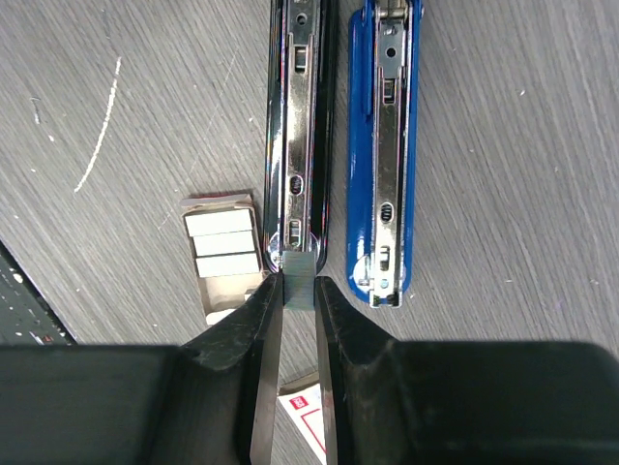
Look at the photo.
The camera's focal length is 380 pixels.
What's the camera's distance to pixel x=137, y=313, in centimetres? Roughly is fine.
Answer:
Roughly 24 centimetres.
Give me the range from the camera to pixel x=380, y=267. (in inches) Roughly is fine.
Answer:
Roughly 7 inches.
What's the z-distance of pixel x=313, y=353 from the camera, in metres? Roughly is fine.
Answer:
Roughly 0.24 metres.
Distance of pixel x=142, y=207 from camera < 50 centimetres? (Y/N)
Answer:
Y.
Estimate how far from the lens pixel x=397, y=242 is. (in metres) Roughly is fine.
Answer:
Roughly 0.17 metres.
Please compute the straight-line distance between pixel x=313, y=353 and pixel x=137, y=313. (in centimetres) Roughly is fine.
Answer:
Roughly 12 centimetres.
